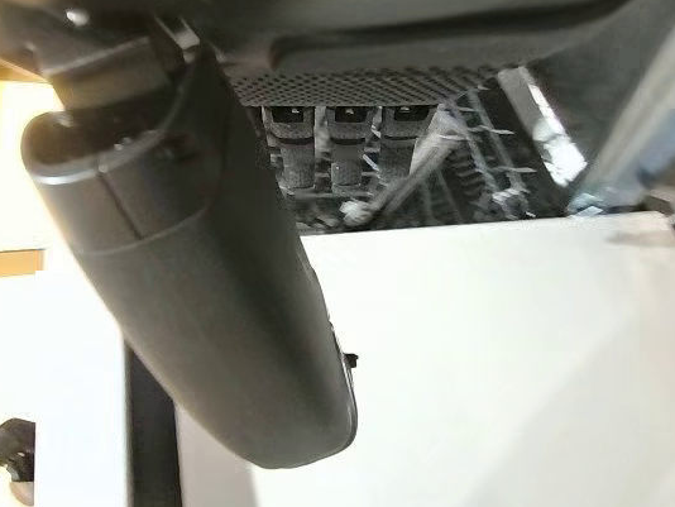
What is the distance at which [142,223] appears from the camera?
47 mm

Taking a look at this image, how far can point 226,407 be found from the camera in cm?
6.8

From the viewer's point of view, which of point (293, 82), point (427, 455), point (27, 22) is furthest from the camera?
point (427, 455)

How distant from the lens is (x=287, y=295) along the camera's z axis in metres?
0.064

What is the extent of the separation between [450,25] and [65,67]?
0.158 feet

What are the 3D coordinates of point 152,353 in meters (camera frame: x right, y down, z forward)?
(-0.030, 0.016, 0.061)

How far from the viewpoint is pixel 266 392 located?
0.069m

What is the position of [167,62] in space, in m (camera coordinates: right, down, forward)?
(-0.021, -0.024, 0.047)

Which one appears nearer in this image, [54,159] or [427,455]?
[54,159]

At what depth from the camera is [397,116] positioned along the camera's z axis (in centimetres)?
13.3

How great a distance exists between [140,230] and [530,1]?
0.180 ft

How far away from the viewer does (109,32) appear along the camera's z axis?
44 millimetres

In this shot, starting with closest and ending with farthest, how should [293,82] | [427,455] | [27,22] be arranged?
[27,22] < [293,82] < [427,455]

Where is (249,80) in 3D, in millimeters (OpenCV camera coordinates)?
(-16, -32, 70)

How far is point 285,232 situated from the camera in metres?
0.064

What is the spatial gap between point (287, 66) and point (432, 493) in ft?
1.032

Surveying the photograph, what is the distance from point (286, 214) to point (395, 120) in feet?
0.276

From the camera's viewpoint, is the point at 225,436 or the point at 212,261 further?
the point at 225,436

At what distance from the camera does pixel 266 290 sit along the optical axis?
0.060 meters

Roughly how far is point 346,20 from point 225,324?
4.5 centimetres

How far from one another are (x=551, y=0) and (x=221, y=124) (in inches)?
1.70

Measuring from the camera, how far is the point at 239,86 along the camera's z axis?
0.073 m

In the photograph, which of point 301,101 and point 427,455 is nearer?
point 301,101
